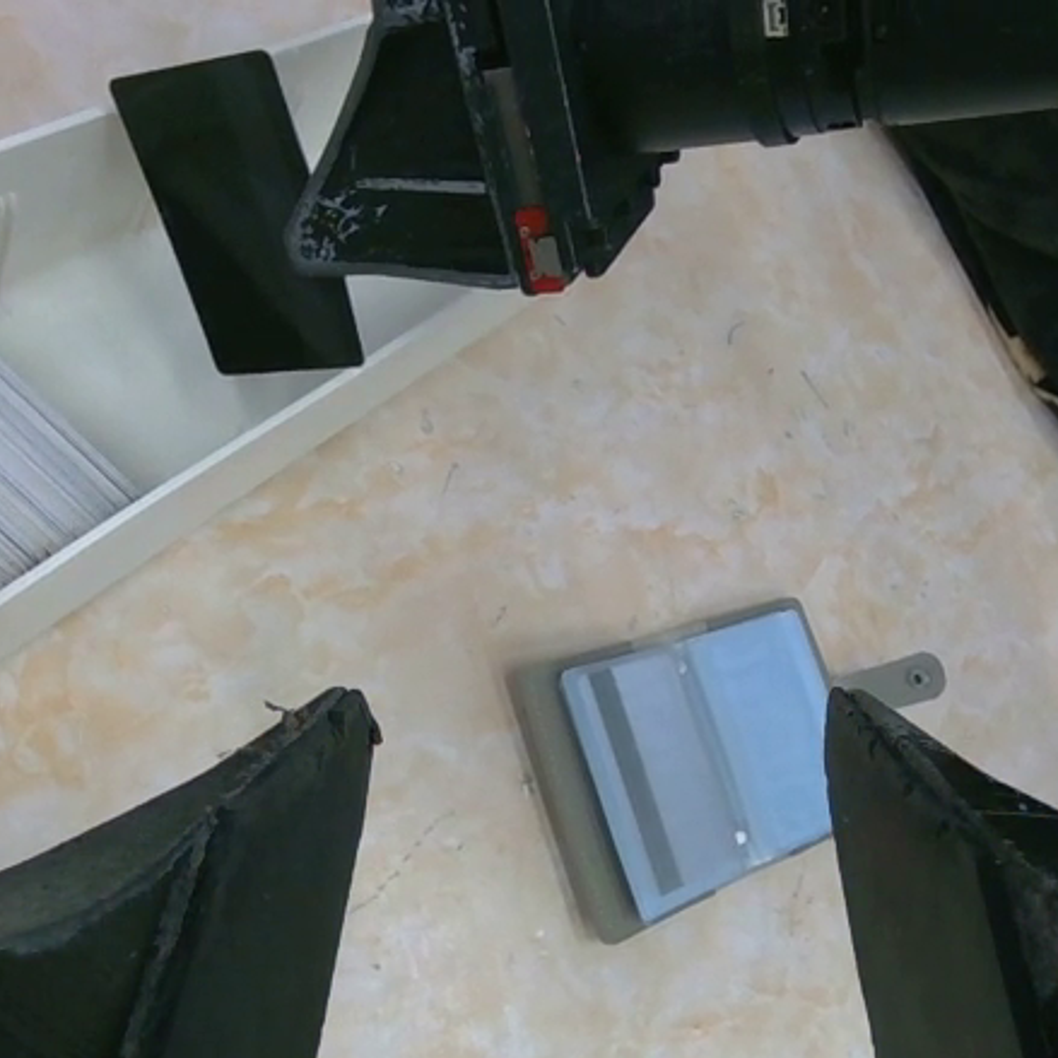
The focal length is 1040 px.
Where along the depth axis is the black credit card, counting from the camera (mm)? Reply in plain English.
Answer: Roughly 286 mm.
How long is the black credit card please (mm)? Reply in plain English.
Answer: That's around 83 mm.
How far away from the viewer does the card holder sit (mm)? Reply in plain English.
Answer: Approximately 414 mm.
